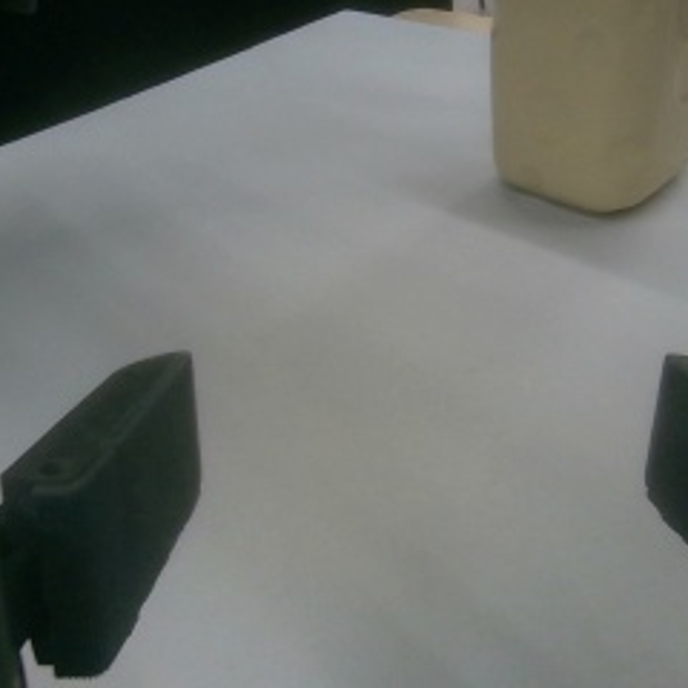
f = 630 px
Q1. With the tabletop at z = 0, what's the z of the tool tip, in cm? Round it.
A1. about 9 cm

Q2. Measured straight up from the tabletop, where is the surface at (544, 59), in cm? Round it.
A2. about 7 cm

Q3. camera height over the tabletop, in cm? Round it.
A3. about 17 cm

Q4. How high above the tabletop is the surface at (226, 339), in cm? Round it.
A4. about 0 cm

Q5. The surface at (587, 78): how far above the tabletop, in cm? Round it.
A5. about 7 cm

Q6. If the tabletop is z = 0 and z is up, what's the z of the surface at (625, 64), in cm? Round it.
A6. about 7 cm

